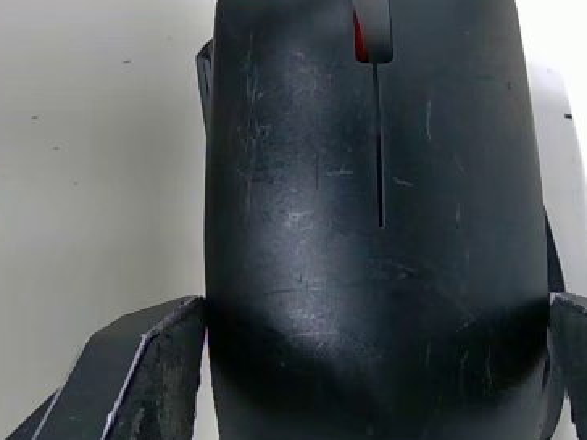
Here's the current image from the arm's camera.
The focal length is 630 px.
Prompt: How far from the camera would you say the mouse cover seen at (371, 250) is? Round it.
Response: 10 centimetres

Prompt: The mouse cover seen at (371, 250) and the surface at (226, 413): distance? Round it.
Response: 4 centimetres

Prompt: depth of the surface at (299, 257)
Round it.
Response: 10 centimetres

